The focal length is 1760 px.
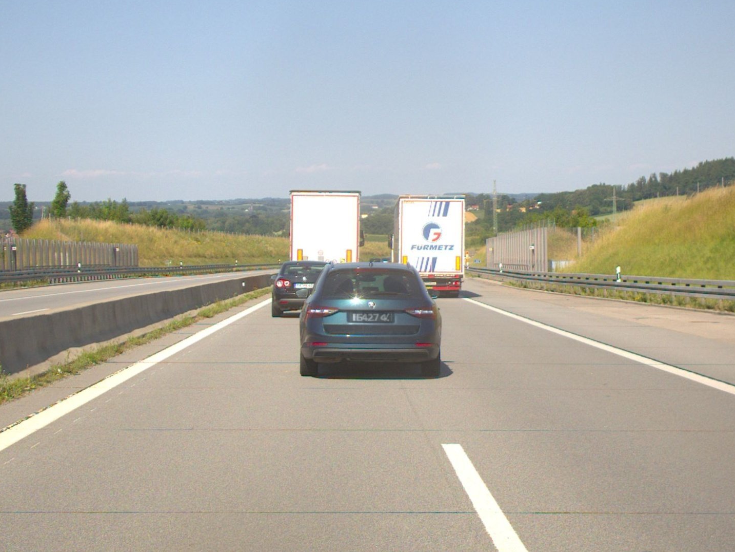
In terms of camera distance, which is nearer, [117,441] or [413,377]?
[117,441]

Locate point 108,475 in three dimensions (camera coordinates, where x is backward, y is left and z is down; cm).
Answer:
(-1226, 181, 138)

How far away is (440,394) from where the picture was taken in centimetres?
1953

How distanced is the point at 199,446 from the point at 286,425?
1848 mm

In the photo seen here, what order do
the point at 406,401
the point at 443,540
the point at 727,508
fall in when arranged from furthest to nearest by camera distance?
the point at 406,401 → the point at 727,508 → the point at 443,540

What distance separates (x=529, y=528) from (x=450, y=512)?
2.31 feet

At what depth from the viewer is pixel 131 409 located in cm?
1762

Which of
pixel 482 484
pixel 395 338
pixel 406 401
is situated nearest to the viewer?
pixel 482 484

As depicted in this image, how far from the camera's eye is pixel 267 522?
10119mm

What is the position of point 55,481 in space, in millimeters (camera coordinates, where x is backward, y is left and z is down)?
(-11881, 2117, 1384)

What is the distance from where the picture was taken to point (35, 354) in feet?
70.2

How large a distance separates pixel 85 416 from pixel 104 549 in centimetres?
769

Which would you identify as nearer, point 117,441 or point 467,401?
point 117,441

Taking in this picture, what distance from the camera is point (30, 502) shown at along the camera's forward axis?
10860 mm

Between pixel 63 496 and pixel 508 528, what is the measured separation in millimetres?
3026

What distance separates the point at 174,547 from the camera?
926 cm

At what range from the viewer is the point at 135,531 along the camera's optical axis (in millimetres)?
9716

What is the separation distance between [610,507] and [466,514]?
39.3 inches

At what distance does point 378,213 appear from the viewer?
6393 cm

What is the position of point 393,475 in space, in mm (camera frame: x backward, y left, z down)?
(-12338, -184, 1392)

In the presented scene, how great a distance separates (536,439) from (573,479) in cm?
260

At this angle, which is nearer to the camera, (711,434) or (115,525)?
(115,525)

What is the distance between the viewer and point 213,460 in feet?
43.3
